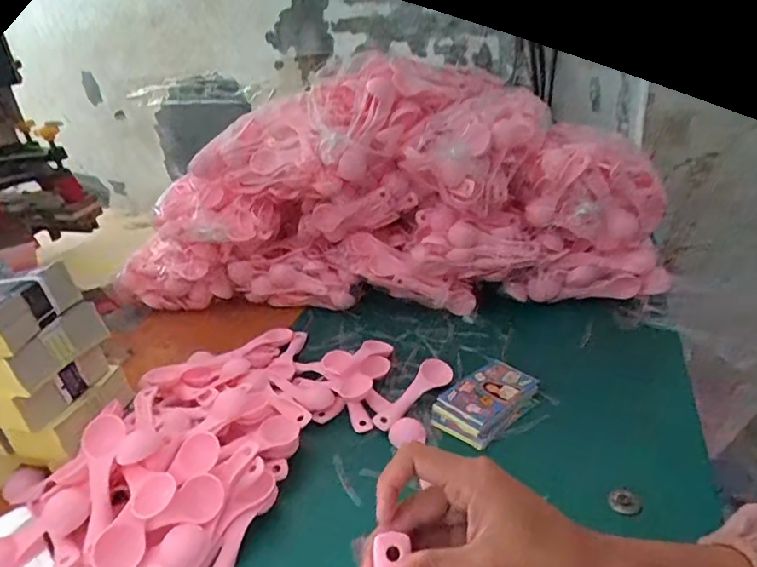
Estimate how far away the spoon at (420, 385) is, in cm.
57.8
